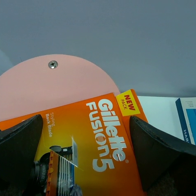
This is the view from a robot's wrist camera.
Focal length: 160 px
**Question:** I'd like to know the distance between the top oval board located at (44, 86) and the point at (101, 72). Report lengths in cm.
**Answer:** Roughly 7.2 centimetres

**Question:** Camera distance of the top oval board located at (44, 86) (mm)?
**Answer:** Roughly 192 millimetres

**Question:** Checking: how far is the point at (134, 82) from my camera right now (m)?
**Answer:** Roughly 0.508 metres

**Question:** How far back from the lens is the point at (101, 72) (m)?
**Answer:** Roughly 0.195 metres

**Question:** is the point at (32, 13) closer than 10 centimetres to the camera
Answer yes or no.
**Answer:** No

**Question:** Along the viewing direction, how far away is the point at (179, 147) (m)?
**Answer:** Roughly 0.078 metres

